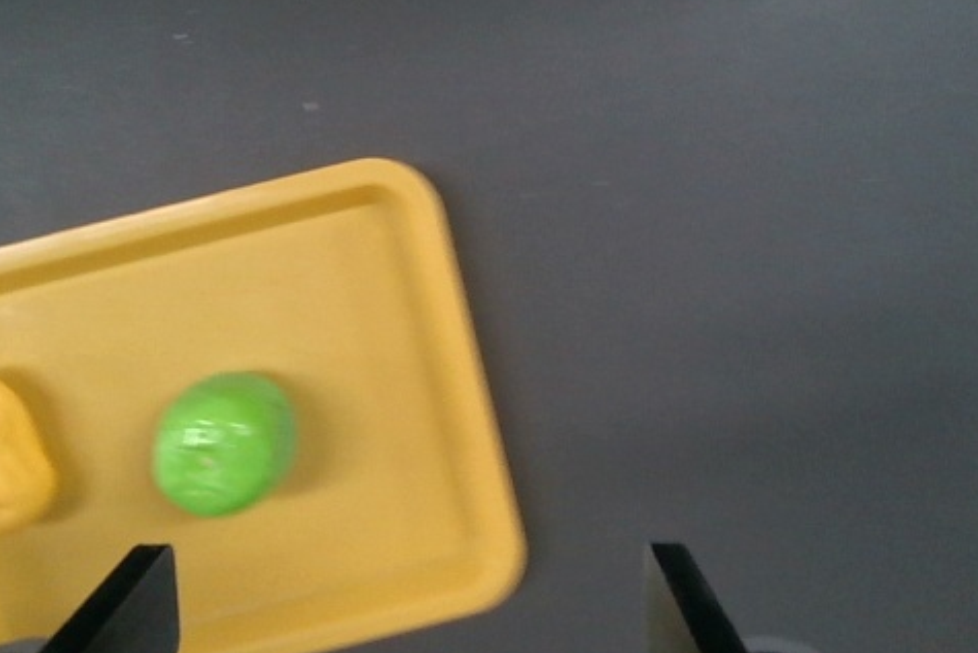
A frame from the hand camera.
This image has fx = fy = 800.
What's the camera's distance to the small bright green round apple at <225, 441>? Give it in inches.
16.1 in from the camera.
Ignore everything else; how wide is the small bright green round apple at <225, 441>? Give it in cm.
Roughly 7.2 cm.
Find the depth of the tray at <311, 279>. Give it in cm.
It's roughly 46.1 cm from the lens.
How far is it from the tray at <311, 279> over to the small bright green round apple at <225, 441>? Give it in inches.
Approximately 4.1 in.
